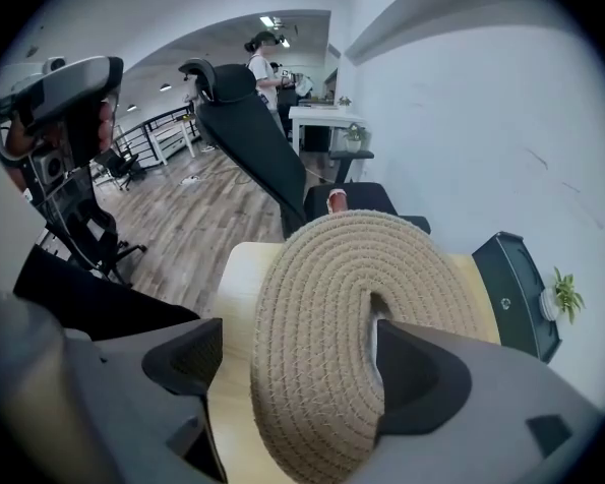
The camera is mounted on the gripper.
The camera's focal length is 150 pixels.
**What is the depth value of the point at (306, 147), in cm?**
205.5 cm

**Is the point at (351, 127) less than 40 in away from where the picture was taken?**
yes

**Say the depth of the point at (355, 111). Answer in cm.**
127.9 cm

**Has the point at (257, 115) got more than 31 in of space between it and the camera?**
no

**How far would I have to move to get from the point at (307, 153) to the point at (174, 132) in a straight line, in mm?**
3201 mm

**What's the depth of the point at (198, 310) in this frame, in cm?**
82.3 cm

